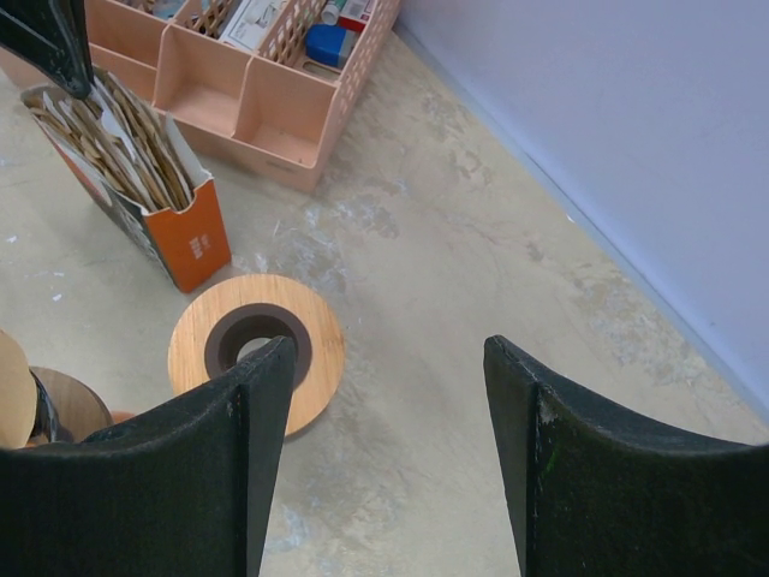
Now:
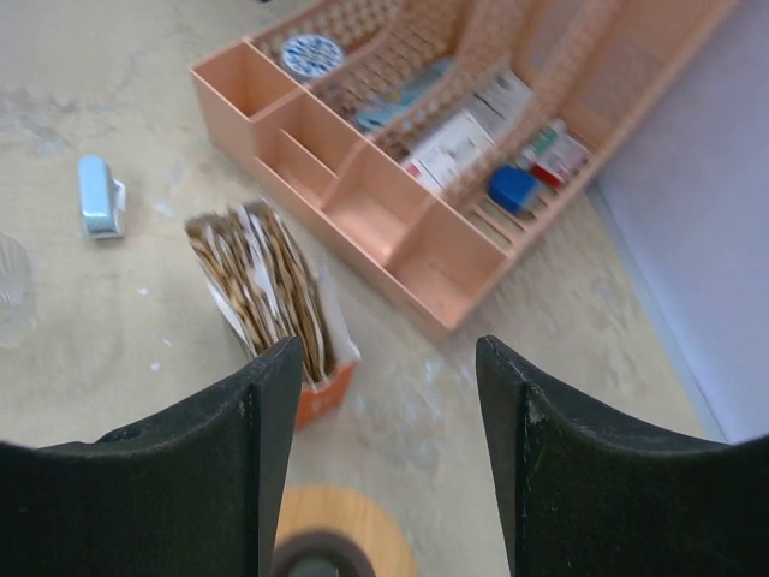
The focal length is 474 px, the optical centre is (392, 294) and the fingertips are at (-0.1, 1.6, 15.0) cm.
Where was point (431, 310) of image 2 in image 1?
[291, 160]
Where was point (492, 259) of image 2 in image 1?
[324, 96]
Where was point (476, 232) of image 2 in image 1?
[300, 74]
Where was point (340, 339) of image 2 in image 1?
[195, 170]
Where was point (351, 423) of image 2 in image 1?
[257, 276]
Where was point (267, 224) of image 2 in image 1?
[105, 85]
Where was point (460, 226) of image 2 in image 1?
[285, 74]
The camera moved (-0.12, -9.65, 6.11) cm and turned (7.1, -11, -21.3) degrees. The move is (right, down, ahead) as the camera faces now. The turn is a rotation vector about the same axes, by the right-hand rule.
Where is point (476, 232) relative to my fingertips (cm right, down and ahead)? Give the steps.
Same point in image 1: (300, 74)
Lens distortion: small
Without the rotation = (300, 74) rotated by (-7.1, 11, 21.3) degrees = (463, 140)
Shift in y = 140 − 232 = -92 px
Pixels from centre = 140 − 294 = -154 px
Depth = (focal length × move down − pixels from centre × move ahead) ÷ shift = (474 × (-9.65) − (-154) × 6.11) ÷ (-92) = (-4574.1 − (-940.94)) ÷ (-92) = -3633.16 ÷ (-92) = 39.5 cm
Right of the camera = (x − centre x) × depth ÷ focal length = (476 − 392) × 39.5 ÷ 474 = 7.0 cm
Down from the camera = (y − centre y) × depth ÷ focal length = (232 − 294) × 39.5 ÷ 474 = -5.2 cm
Offset = (right, down, depth) − fingertips = (7.0, -5.2, 39.5) − (-0.1, 1.6, 15.0) = (7.1, -6.8, 24.5) cm
Is that point where the fingertips would close? no
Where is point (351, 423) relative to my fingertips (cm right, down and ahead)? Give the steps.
Same point in image 1: (257, 276)
Lens distortion: small
Without the rotation = (257, 276) rotated by (-7.1, 11, 21.3) degrees = (354, 304)
Shift in y = 304 − 423 = -119 px
Pixels from centre = 304 − 294 = 10 px
Depth = (focal length × move down − pixels from centre × move ahead) ÷ shift = (474 × (-9.65) − 10 × 6.11) ÷ (-119) = (-4574.1 − 61.1) ÷ (-119) = -4635.2 ÷ (-119) = 39.0 cm
Right of the camera = (x − centre x) × depth ÷ focal length = (351 − 392) × 39.0 ÷ 474 = -3.4 cm
Down from the camera = (y − centre y) × depth ÷ focal length = (423 − 294) × 39.0 ÷ 474 = 10.6 cm
Offset = (right, down, depth) − fingertips = (-3.4, 10.6, 39.0) − (-0.1, 1.6, 15.0) = (-3.3, 9.0, 24.0) cm
Is that point where the fingertips would close? no
